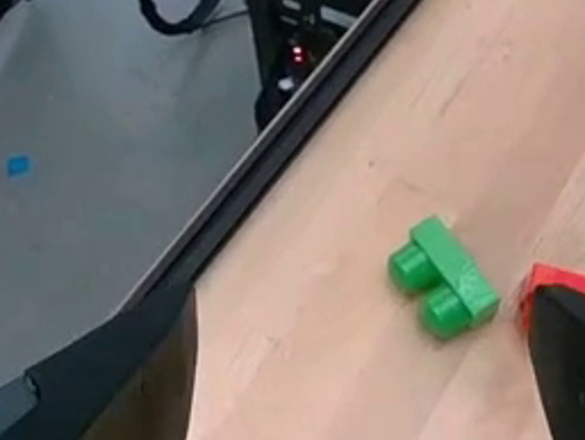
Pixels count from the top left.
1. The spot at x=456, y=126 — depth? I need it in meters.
0.50 m
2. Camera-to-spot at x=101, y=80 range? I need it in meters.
1.56 m
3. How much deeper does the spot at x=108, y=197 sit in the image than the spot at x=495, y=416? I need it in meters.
1.02 m
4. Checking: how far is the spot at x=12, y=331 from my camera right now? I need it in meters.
1.33 m
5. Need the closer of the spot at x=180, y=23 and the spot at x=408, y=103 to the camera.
the spot at x=408, y=103
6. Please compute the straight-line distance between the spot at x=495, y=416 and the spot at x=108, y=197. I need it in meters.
1.14 m
